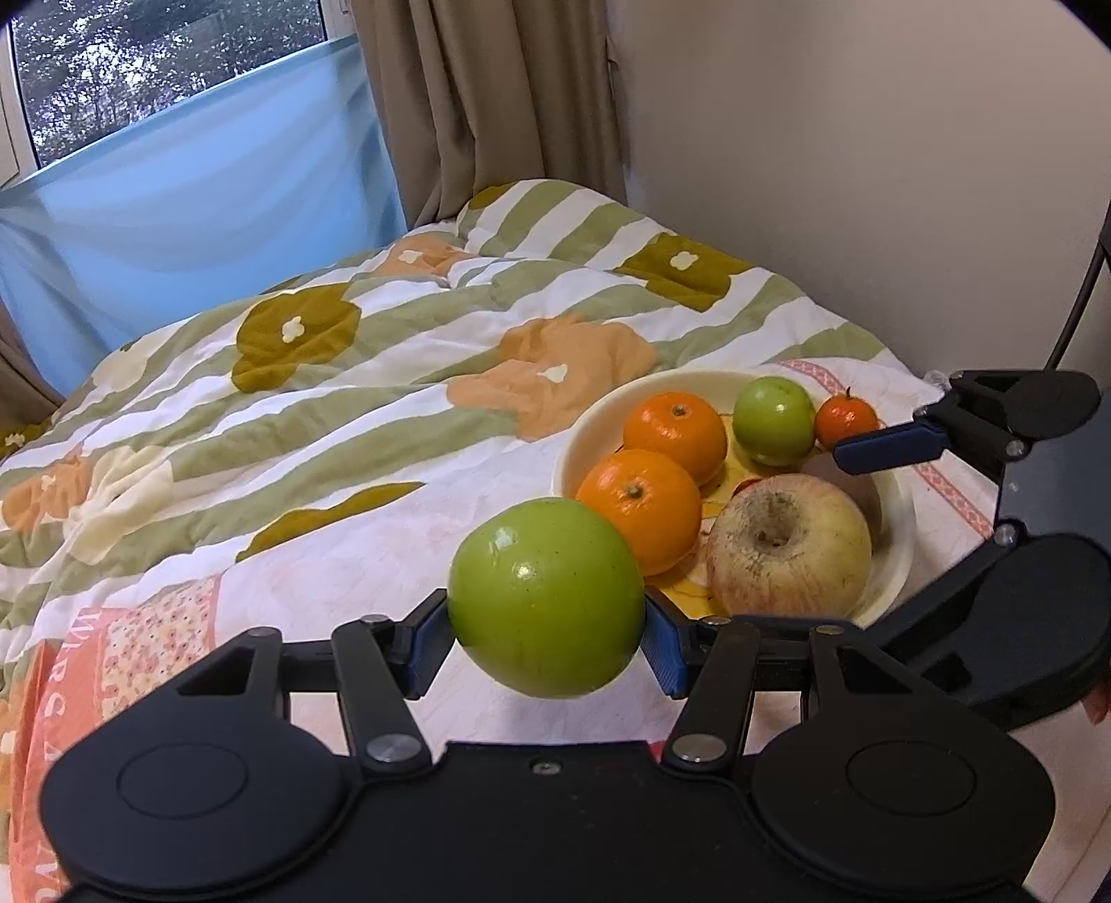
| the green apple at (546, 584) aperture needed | 5.2 cm |
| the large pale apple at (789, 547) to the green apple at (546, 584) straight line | 11.3 cm |
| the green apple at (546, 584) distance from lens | 12.7 cm |
